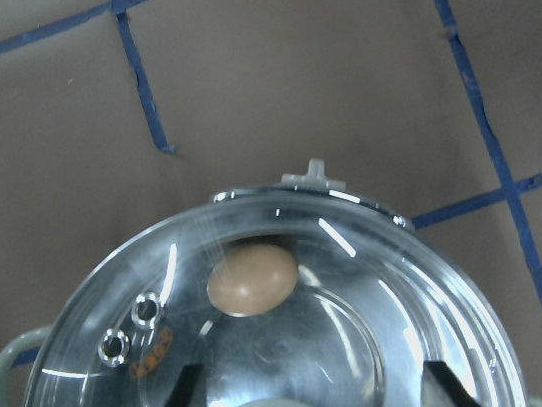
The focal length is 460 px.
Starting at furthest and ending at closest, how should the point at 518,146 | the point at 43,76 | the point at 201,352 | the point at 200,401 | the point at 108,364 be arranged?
the point at 43,76
the point at 518,146
the point at 201,352
the point at 108,364
the point at 200,401

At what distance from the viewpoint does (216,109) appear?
36.2cm

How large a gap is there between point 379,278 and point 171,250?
119 mm

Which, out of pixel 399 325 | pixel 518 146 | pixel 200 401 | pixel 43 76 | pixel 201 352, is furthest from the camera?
pixel 43 76

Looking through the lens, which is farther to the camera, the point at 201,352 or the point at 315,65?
the point at 315,65

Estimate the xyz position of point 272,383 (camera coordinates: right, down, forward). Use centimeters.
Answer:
(0.1, 12.2, 31.2)

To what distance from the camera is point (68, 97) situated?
369mm

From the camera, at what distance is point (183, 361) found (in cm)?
30.2

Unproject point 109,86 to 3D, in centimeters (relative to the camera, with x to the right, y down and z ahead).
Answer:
(-12.7, -9.2, 36.8)

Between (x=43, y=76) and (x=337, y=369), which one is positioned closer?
(x=337, y=369)

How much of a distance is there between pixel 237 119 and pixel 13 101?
179mm

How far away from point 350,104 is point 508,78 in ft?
0.401

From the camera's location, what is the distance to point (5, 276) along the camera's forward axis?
365mm

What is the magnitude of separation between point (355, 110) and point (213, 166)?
11.9 cm

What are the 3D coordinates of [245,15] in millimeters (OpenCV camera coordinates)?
(-20, -147, 365)

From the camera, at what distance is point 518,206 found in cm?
34.6

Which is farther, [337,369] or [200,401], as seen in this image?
[337,369]

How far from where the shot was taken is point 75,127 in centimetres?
36.8

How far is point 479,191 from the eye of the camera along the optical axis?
0.348 meters

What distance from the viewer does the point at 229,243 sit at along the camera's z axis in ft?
0.829

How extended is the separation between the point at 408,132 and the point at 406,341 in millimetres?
158

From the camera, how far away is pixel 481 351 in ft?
0.743

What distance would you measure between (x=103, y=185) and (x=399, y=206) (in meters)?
0.231
